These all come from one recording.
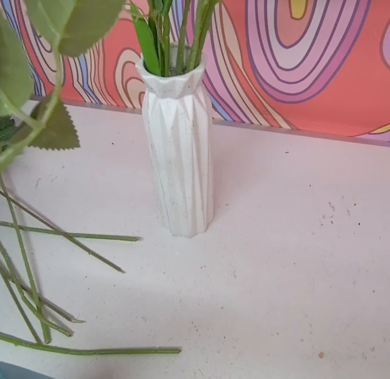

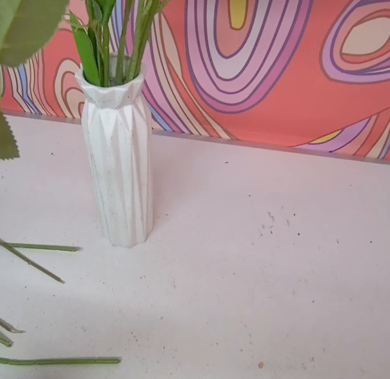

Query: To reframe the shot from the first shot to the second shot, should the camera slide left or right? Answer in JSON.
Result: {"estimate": "right"}
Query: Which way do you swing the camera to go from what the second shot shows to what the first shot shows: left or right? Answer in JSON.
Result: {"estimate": "left"}
